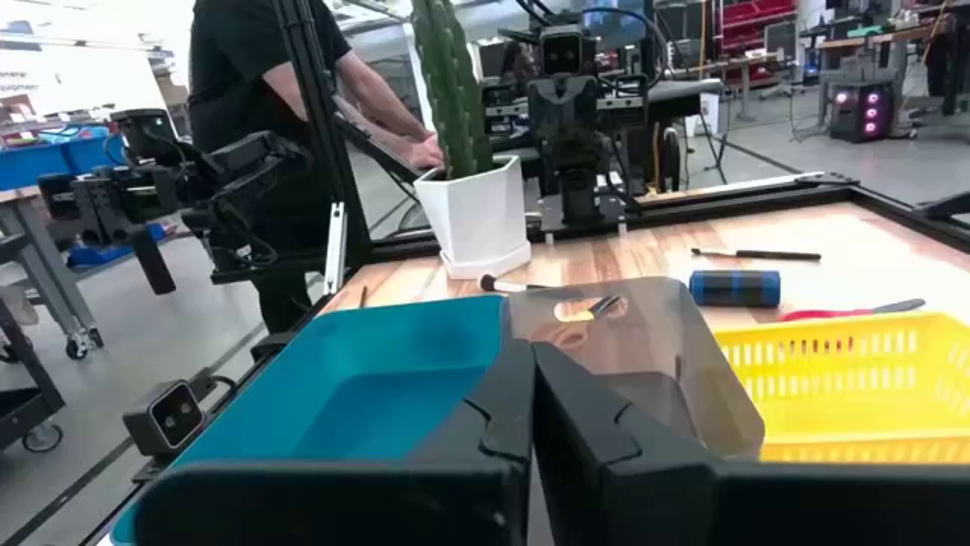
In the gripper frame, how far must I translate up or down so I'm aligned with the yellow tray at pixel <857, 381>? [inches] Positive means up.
-4.9
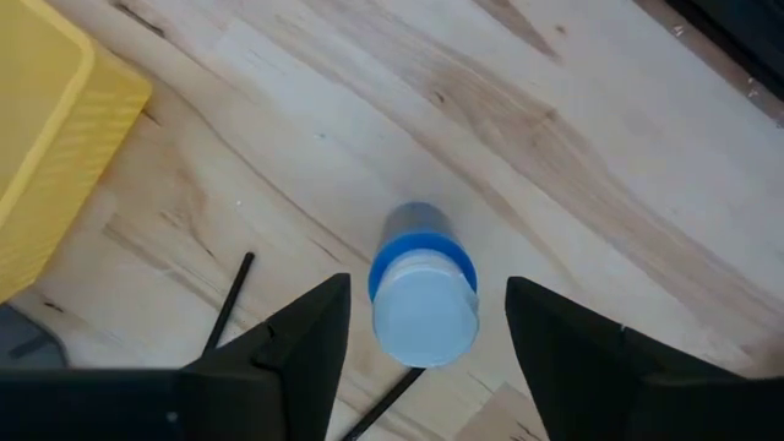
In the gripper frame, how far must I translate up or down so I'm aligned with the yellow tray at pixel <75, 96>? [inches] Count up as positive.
1.9
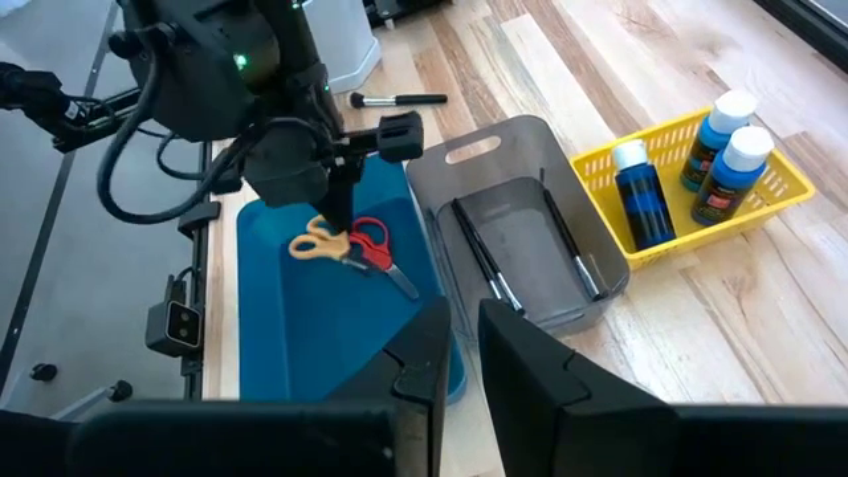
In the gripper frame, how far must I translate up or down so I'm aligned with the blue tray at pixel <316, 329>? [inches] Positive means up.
-7.3
